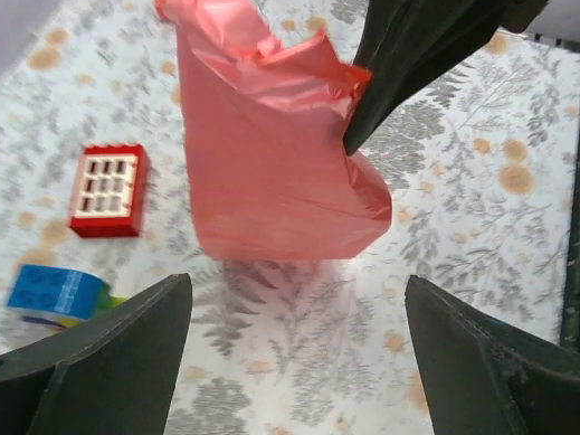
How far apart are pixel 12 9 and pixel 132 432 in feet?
2.173

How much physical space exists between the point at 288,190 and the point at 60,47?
1.782 ft

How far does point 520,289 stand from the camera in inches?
17.18

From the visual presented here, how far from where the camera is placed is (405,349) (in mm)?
411

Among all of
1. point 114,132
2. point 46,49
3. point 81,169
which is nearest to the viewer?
point 81,169

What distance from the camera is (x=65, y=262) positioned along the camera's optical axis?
1.494 ft

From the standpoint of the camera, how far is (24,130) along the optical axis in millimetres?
531

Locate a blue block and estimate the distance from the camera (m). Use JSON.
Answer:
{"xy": [60, 294], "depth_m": 0.310}

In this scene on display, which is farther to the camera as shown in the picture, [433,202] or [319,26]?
[319,26]

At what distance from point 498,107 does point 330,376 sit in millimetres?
388

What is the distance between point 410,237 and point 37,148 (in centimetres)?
43.9

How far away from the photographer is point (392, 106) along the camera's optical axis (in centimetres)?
17.2

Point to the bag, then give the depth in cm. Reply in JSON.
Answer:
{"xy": [267, 173], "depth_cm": 18.5}

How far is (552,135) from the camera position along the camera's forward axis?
0.522 metres

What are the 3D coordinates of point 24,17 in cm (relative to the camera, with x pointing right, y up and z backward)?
(-35.6, 26.7, -60.0)

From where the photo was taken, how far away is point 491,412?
8.2cm

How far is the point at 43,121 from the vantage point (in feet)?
1.763

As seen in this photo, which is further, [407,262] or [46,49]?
[46,49]

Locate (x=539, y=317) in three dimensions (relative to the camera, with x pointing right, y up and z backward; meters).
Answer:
(0.249, -0.099, -0.423)
